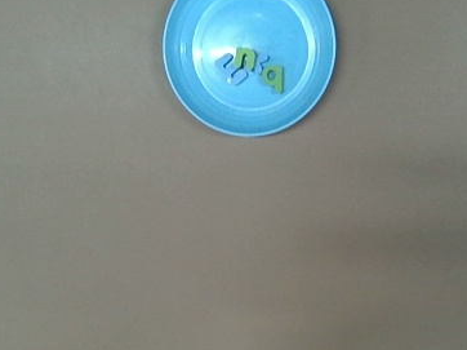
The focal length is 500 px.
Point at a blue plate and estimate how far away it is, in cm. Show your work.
Pixel: (249, 43)
Edge pixels: (163, 45), (336, 45)
Size in the image = 336 − 163 = 173 px
Physical size ≈ 19.9 cm
Depth = focal length × physical size / size in the image = 500 × 19.9 / 173 = 57.5 cm
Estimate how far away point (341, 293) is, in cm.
64.9
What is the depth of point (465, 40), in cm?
57.6
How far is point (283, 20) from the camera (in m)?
0.579
